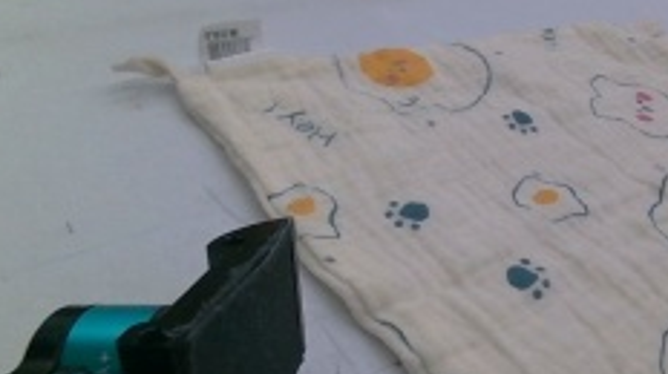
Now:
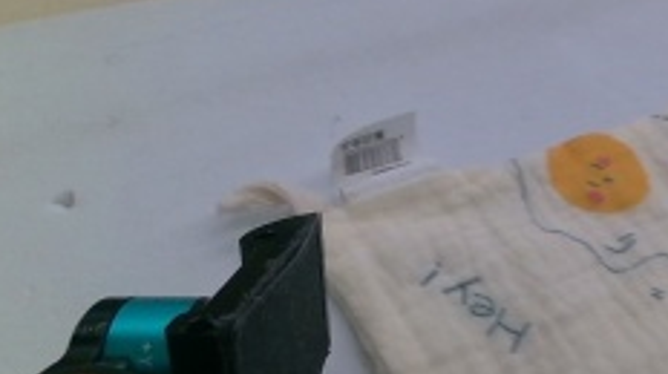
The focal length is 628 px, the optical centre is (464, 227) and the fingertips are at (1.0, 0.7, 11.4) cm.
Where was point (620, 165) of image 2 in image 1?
[413, 64]
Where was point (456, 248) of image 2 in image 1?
[288, 96]
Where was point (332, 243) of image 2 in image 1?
[197, 90]
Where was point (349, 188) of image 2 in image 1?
[211, 62]
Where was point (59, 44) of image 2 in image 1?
out of view
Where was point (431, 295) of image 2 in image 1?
[269, 118]
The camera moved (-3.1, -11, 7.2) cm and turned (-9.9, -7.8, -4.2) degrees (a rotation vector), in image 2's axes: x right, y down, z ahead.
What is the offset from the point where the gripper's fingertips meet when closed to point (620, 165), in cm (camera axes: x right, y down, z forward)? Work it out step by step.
Match in image 1: (413, 64)
Lens distortion: small
Corrected for the turn = (413, 64) rotated by (9.9, 7.8, 4.2) degrees = (515, -59)
Disparity in y = -59 - 165 = -224 px
Pixels from centre = -59 - 227 = -286 px
Depth = (focal length * move down - pixels from centre * move ahead) / disparity = (628 * (-11) - (-286) * 7.2) / (-224) = (-6908 - (-2059.2)) / (-224) = -4848.8 / (-224) = 21.6 cm
Right of the camera = (x - centre x) * depth / focal length = (620 - 464) * 21.6 / 628 = 5.4 cm
Down from the camera = (y - centre y) * depth / focal length = (165 - 227) * 21.6 / 628 = -2.1 cm
Offset = (right, down, depth) - fingertips = (5.4, -2.1, 21.6) - (1.0, 0.7, 11.4) = (4.4, -2.8, 10.2) cm
Would the fingertips close on that exact spot? no
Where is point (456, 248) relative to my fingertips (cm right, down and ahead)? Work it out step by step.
Match in image 1: (288, 96)
Lens distortion: small
Corrected for the turn = (288, 96) rotated by (9.9, 7.8, 4.2) degrees = (385, -27)
Disparity in y = -27 - 248 = -275 px
Pixels from centre = -27 - 227 = -254 px
Depth = (focal length * move down - pixels from centre * move ahead) / disparity = (628 * (-11) - (-254) * 7.2) / (-275) = (-6908 - (-1828.8)) / (-275) = -5079.2 / (-275) = 18.5 cm
Right of the camera = (x - centre x) * depth / focal length = (456 - 464) * 18.5 / 628 = -0.2 cm
Down from the camera = (y - centre y) * depth / focal length = (248 - 227) * 18.5 / 628 = 0.6 cm
Offset = (right, down, depth) - fingertips = (-0.2, 0.6, 18.5) - (1.0, 0.7, 11.4) = (-1.2, -0.1, 7.1) cm
Would the fingertips close on that exact spot? no
